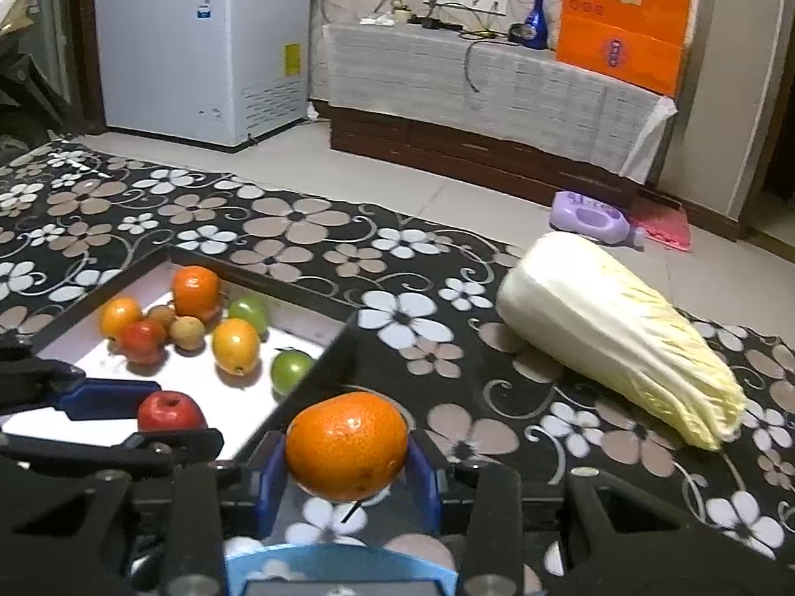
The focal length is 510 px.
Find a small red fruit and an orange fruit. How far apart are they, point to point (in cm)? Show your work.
Small red fruit: at (139, 341), depth ~ 31.7 cm
Orange fruit: at (348, 443), depth ~ 12.8 cm
Offset across the image ~ 13.8 cm
Depth offset = 31.7 - 12.8 = 18.9 cm
Straight-line distance = sqrt(offset across the image**2 + depth offset**2) = sqrt(13.8**2 + 18.9**2) = 23.4 cm
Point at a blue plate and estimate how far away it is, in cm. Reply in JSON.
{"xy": [325, 562], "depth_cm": 20.6}
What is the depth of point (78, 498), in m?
0.075
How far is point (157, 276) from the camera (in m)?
0.387
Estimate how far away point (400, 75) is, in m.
1.638
